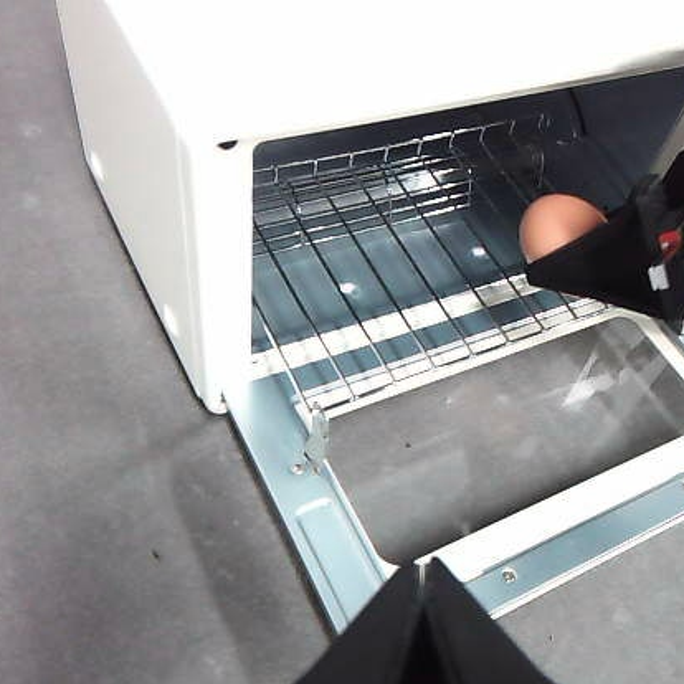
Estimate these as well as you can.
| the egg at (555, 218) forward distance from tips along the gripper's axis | 32.3cm |
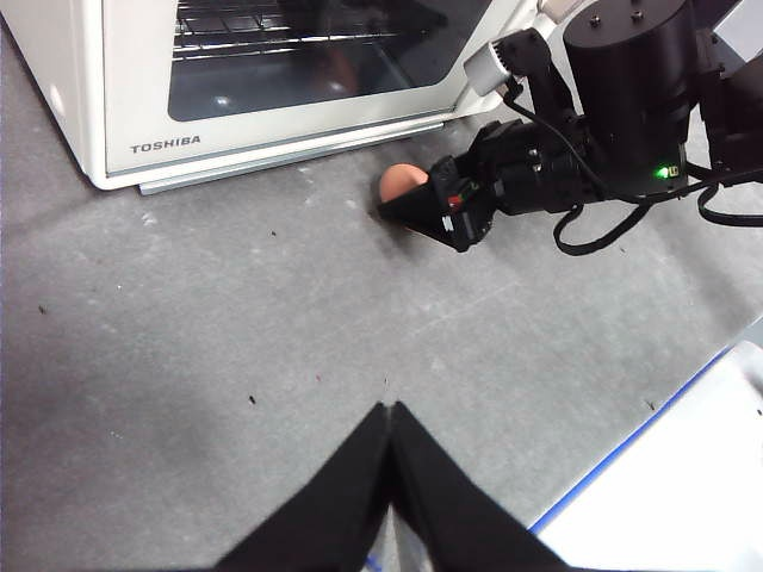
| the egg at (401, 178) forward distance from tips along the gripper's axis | 32.3cm |
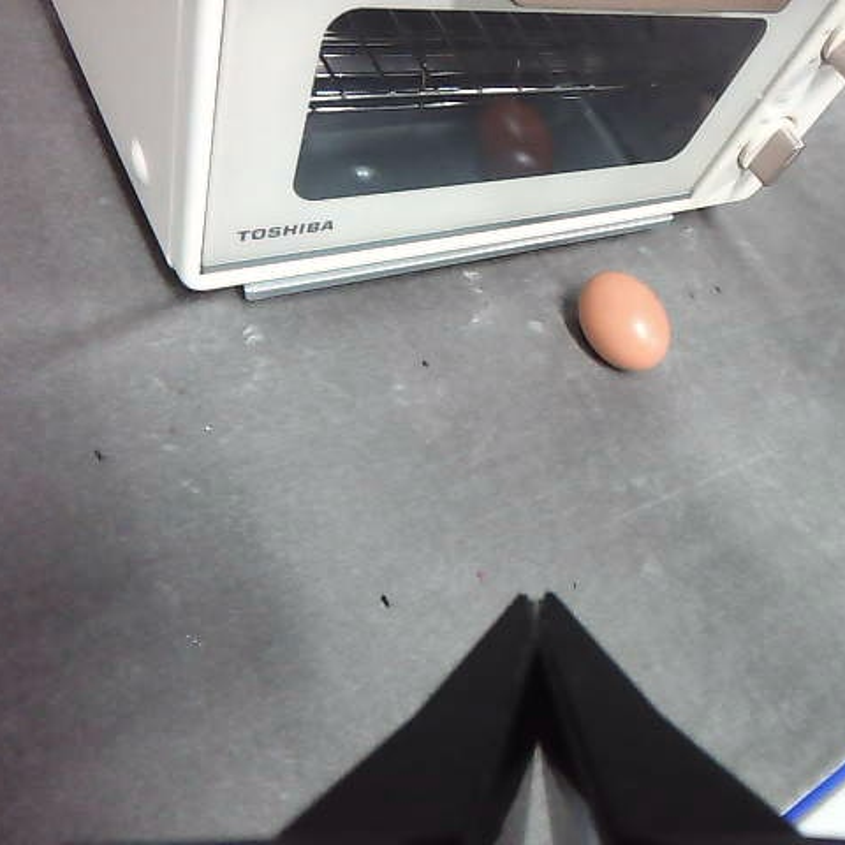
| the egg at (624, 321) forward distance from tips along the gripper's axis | 31.6cm |
